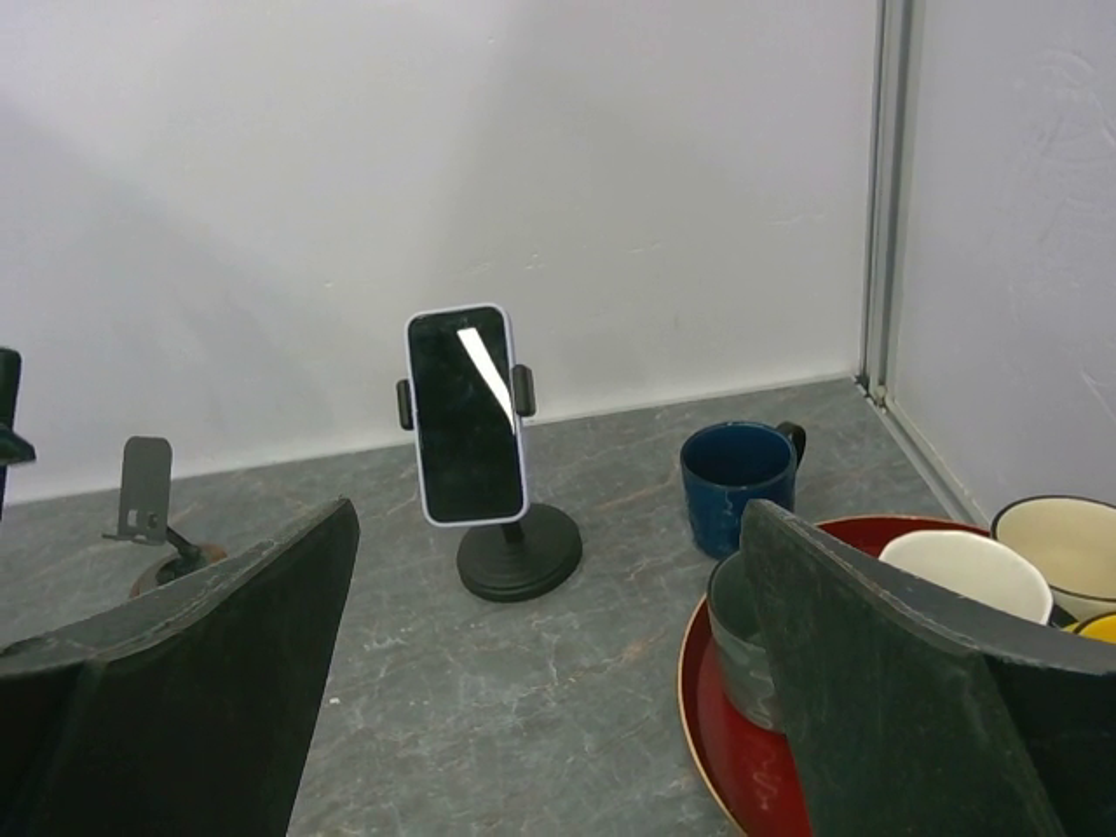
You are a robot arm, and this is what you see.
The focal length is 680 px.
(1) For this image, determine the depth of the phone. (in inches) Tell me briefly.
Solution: Approximately 18.2 in.
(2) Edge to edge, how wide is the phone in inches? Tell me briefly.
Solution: 2.8 in or so.
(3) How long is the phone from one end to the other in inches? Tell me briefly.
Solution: around 5.8 in
